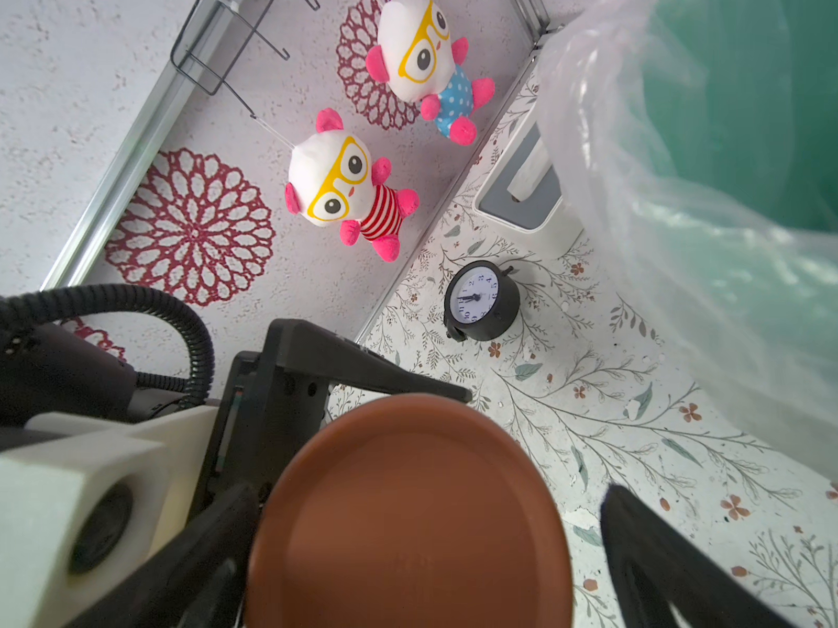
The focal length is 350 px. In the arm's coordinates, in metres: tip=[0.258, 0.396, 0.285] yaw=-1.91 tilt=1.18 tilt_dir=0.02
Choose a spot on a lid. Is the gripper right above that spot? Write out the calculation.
Lid: pixel (409, 516)
Spot straight below the gripper: (432, 507)
Offset right in the picture ~ 0.004 m
Offset up in the picture ~ -0.003 m
Picture right, in the arm's axes = (cos(yaw), sin(yaw)) = (cos(-1.91), sin(-1.91)) = (-0.333, -0.943)
Picture up, in the arm's axes = (-sin(yaw), cos(yaw)) = (0.943, -0.333)
Move = offset right * picture right + offset up * picture up = 0.004 * (-0.333, -0.943) + (-0.003) * (0.943, -0.333) = (-0.004, -0.003) m
Target = tip + move = (0.258, 0.396) + (-0.004, -0.003) = (0.254, 0.393) m
Distance to move = sqrt((-0.004)**2 + (-0.003)**2) = 0.005 m
Lined up (within 0.02 m)? 0.005 < 0.02, so yes
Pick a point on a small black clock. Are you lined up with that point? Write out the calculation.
Small black clock: pixel (481, 302)
Spot straight below the gripper: (432, 507)
Offset right in the picture ~ -0.114 m (measured parallel to the ground, though from here the point appears right of the landing spot)
Offset up in the picture ~ 0.226 m
Picture right, in the arm's axes = (cos(yaw), sin(yaw)) = (cos(-1.91), sin(-1.91)) = (-0.333, -0.943)
Picture up, in the arm's axes = (-sin(yaw), cos(yaw)) = (0.943, -0.333)
Move = offset right * picture right + offset up * picture up = -0.114 * (-0.333, -0.943) + 0.226 * (0.943, -0.333) = (0.251, 0.032) m
Target = tip + move = (0.258, 0.396) + (0.251, 0.032) = (0.509, 0.428) m
Distance to move = sqrt(0.251**2 + 0.032**2) = 0.253 m
Lined up (within 0.02 m)? 0.253 >= 0.02, so no
